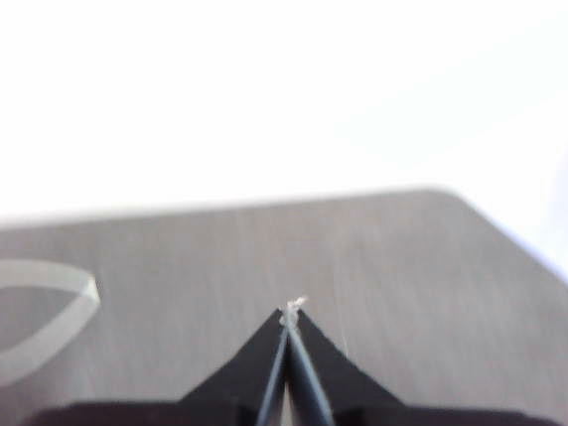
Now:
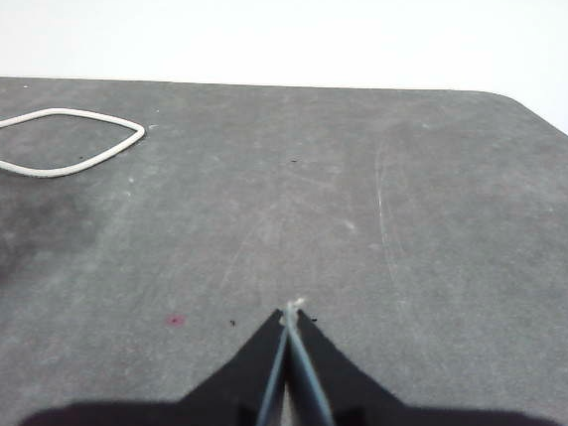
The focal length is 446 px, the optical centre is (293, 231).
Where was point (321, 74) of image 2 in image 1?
[279, 187]
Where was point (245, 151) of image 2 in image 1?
[217, 302]
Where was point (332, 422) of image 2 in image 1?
on the gripper
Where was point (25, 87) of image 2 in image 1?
out of view
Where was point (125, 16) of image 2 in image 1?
[78, 156]
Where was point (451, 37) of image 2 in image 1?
[398, 143]
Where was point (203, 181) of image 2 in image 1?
[178, 355]
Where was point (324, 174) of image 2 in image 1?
hidden
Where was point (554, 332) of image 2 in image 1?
out of view
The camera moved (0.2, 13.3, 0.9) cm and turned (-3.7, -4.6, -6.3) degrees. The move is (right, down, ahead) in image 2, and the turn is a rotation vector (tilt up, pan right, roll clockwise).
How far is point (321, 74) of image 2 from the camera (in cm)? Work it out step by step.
In image 1: (279, 187)
Lens distortion: small
With the camera's turn undone = (279, 187) rotated by (3.7, 4.6, 6.3) degrees = (321, 158)
Shift in y = 158 - 74 = 84 px
Pixels from centre = 158 - 231 = -73 px
Depth = (focal length * move down - pixels from centre * move ahead) / shift = (446 * 13.3 - (-73) * 0.9) / 84 = (5931.8 - (-65.7)) / 84 = 5997.5 / 84 = 71.4 cm
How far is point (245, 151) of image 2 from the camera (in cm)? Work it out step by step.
In image 1: (217, 302)
Lens distortion: small
With the camera's turn undone = (217, 302) rotated by (3.7, 4.6, 6.3) degrees = (248, 266)
Shift in y = 266 - 151 = 115 px
Pixels from centre = 266 - 231 = 35 px
Depth = (focal length * move down - pixels from centre * move ahead) / shift = (446 * 13.3 - 35 * 0.9) / 115 = (5931.8 - 31.5) / 115 = 5900.3 / 115 = 51.3 cm
